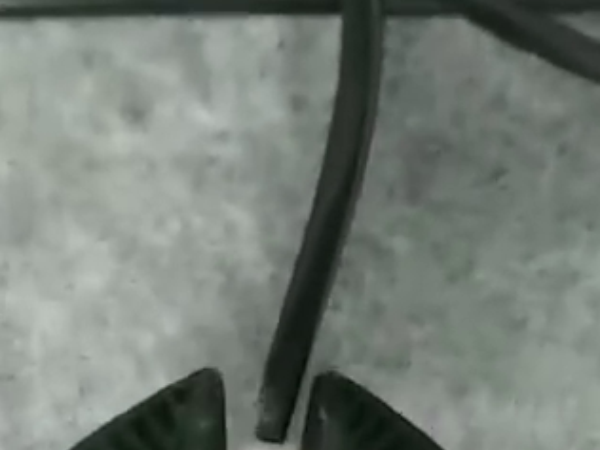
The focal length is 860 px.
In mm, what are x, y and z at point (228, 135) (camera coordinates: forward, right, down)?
(115, -9, -12)

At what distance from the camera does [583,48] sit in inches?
4.07

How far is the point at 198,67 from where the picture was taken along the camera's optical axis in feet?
0.363

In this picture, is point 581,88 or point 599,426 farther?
point 599,426

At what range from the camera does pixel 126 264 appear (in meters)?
0.122

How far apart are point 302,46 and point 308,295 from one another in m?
0.033

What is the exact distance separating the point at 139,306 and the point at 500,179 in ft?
0.177

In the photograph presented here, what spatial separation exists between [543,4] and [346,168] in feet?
0.100

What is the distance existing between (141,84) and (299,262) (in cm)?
3.1

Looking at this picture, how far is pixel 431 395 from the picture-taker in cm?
13.1

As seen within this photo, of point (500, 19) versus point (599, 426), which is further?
point (599, 426)

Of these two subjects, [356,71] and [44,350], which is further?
[44,350]

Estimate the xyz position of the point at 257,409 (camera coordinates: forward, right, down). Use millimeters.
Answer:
(125, -6, 27)

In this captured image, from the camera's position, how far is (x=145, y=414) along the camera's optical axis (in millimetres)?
113

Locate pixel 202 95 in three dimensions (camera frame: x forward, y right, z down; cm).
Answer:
(11.2, -1.3, -1.7)

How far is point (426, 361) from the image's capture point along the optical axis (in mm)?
128

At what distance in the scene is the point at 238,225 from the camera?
0.392ft

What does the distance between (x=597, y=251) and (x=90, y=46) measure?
74mm

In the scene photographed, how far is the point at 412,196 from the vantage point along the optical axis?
0.118 meters

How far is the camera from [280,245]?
0.121 metres
